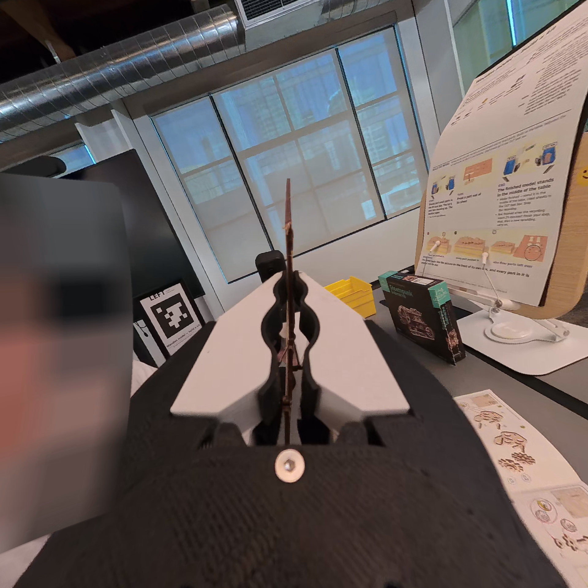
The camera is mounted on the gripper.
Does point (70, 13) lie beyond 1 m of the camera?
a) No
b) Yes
b
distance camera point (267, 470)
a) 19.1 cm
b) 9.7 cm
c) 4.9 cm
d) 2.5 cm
c
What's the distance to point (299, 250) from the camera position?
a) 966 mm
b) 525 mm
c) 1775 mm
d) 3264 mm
d
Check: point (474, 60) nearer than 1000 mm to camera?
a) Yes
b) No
b
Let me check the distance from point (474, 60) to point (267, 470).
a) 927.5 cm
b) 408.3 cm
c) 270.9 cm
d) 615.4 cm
b
